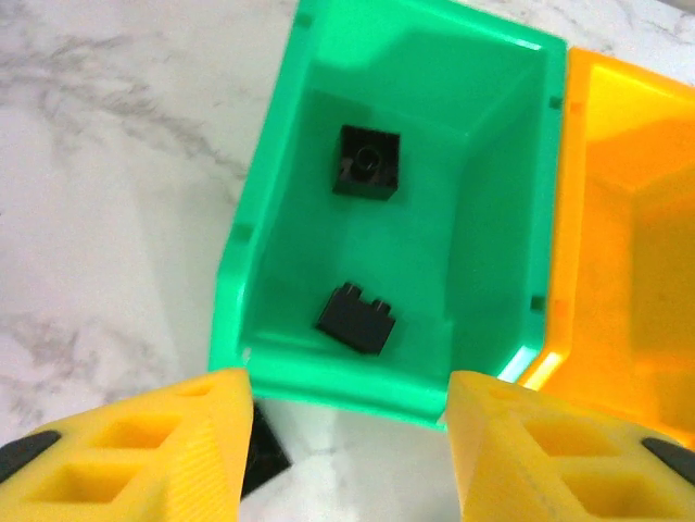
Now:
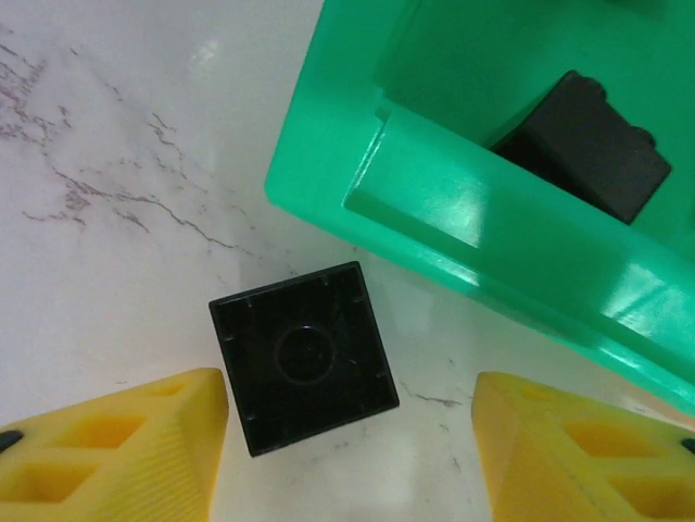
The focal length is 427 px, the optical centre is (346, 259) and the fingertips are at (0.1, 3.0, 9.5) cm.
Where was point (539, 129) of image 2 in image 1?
[327, 322]
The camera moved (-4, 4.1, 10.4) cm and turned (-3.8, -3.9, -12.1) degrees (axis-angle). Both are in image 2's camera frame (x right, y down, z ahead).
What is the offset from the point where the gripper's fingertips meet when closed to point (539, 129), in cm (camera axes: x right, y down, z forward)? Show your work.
Same point in image 1: (327, 322)
Lens distortion: small
With the camera's turn undone = (327, 322) rotated by (3.8, 3.9, 12.1) degrees = (346, 291)
Shift in x = 346 − 539 = -193 px
Pixels from centre = 346 − 346 = 0 px
Depth = (focal length × move right − pixels from centre × move ahead) ÷ shift = (427 × (-4) − 0 × 10.4) ÷ (-193) = (-1708 − 0) ÷ (-193) = -1708 ÷ (-193) = 8.8 cm
Right of the camera = (x − centre x) × depth ÷ focal length = (539 − 346) × 8.8 ÷ 427 = 4.0 cm
Down from the camera = (y − centre y) × depth ÷ focal length = (129 − 259) × 8.8 ÷ 427 = -2.7 cm
Offset = (right, down, depth) − fingertips = (4.0, -2.7, 8.8) − (0.1, 3.0, 9.5) = (3.9, -5.7, -0.7) cm
Would the fingertips close on that exact spot? no
